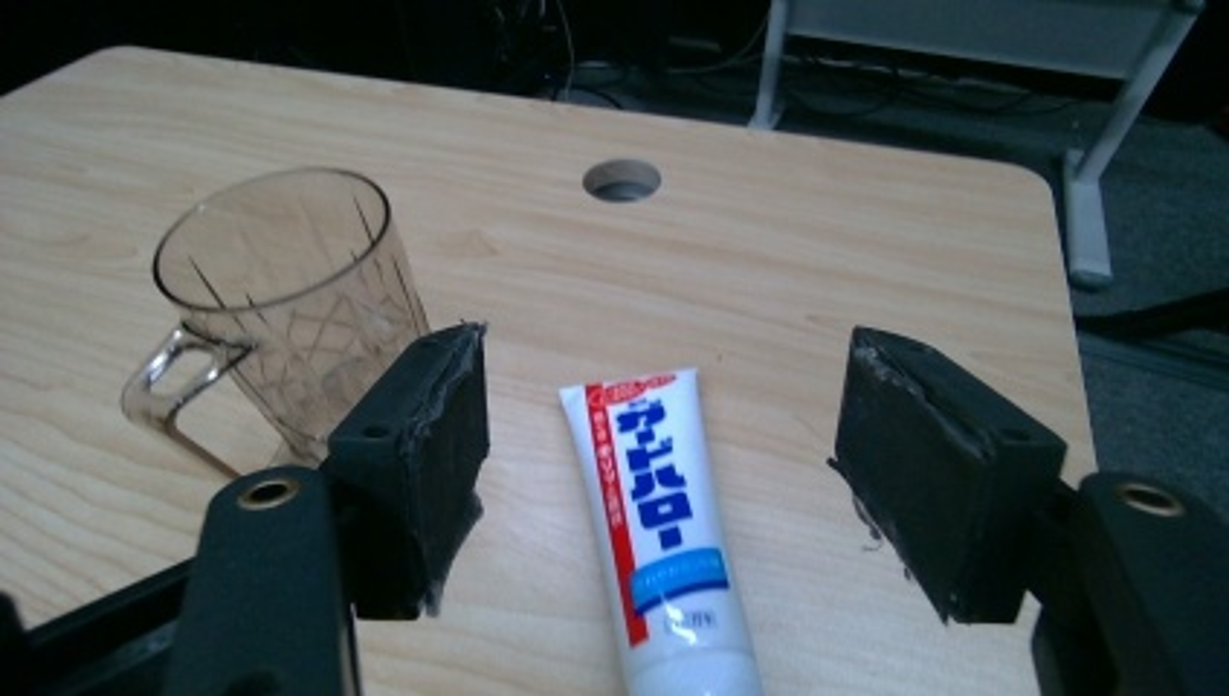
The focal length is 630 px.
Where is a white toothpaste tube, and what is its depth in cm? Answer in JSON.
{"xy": [633, 416], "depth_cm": 25.0}
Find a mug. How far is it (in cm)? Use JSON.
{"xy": [262, 253], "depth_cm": 24.8}
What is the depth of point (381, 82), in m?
0.511
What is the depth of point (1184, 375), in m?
1.027
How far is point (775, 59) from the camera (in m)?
1.476
